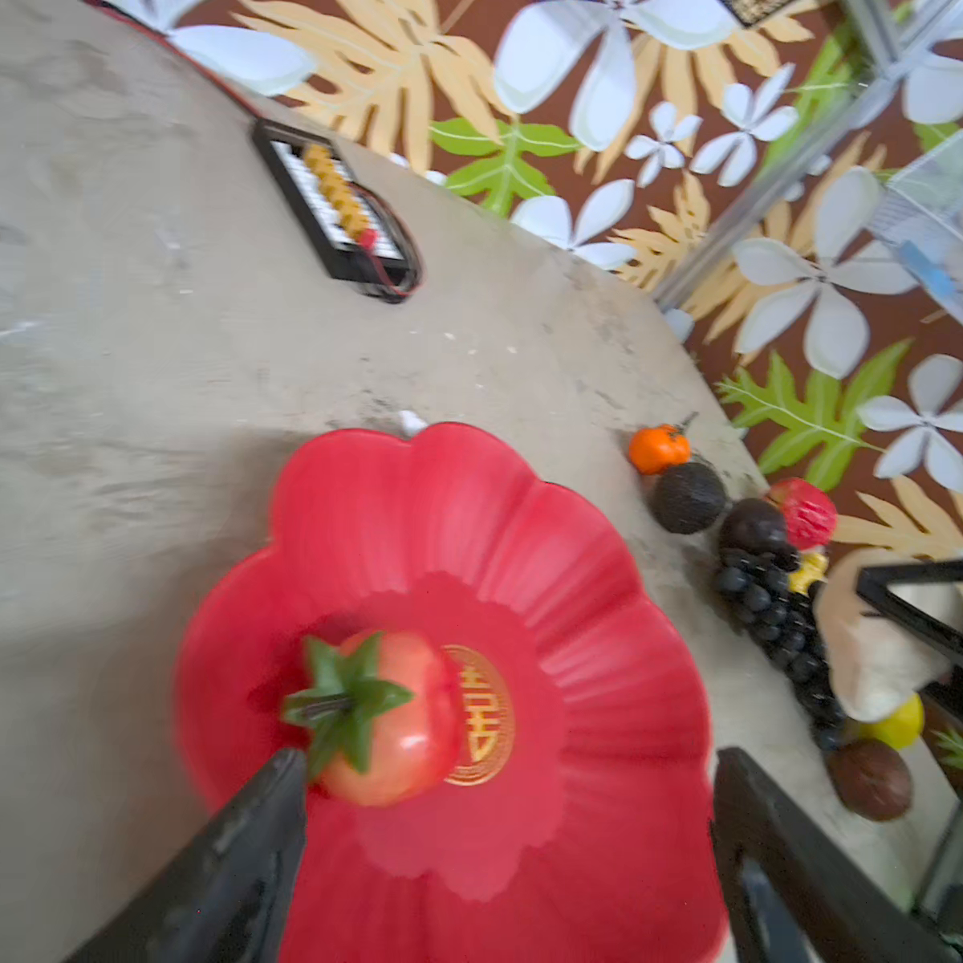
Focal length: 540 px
Does shifting the gripper rightward move it toward the red flower-shaped fruit bowl @ [548, 857]? Answer: yes
Is it true that advancing the gripper 200 millimeters would make its fingertips undershoot the red flower-shaped fruit bowl @ [548, 857]? Answer: no
Should the robot shift its gripper right or left to make more space between the gripper and the gold emblem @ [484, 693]? Answer: right
